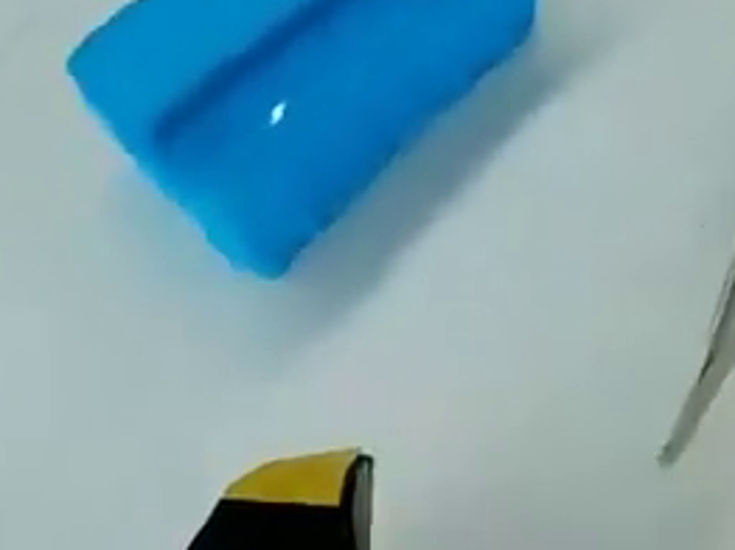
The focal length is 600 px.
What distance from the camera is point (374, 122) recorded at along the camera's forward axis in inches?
7.44

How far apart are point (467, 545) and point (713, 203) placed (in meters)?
0.13

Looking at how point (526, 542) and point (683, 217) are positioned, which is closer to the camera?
point (526, 542)

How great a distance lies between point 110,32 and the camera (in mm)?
210

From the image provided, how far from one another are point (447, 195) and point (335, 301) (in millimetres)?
52

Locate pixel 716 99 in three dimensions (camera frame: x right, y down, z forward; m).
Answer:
(0.129, -0.065, 0.186)

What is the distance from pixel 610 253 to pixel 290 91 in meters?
0.15

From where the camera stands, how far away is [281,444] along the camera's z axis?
0.17 meters

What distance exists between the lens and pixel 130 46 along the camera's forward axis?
219 millimetres

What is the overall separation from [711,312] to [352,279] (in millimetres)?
111

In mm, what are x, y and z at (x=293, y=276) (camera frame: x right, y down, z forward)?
(-25, 1, 196)

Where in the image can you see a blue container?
(186, 172)

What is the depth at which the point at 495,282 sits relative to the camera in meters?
0.18

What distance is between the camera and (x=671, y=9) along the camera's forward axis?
0.22 m

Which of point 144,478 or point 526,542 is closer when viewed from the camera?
point 526,542

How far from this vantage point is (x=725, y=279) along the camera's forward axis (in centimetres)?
15.4

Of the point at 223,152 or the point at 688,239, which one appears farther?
the point at 223,152

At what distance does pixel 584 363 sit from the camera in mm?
157
